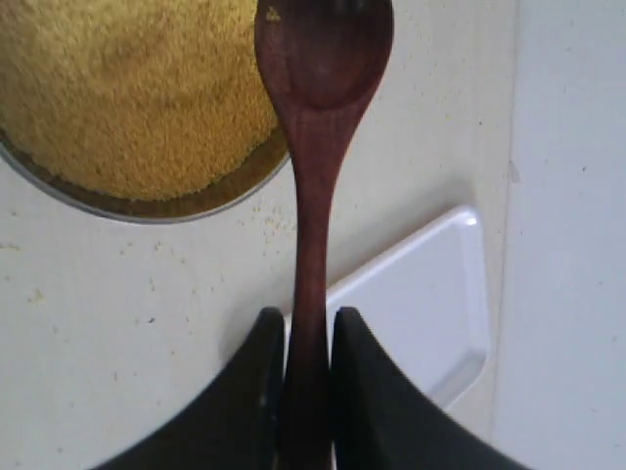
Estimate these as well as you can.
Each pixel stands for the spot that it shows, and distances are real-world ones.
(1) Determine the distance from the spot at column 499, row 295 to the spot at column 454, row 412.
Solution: about 129 mm
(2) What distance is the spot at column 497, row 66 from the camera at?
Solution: about 415 mm
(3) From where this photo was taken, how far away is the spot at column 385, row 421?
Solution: about 73 mm
